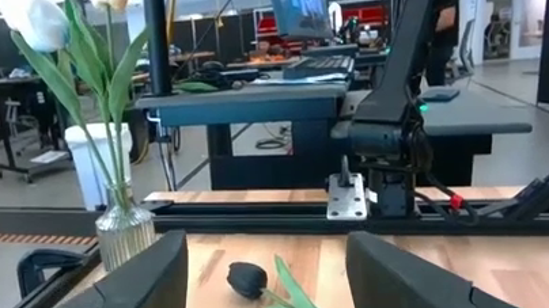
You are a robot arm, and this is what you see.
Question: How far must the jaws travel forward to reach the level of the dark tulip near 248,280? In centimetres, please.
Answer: around 27.6 cm

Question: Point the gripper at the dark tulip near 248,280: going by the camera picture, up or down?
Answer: down

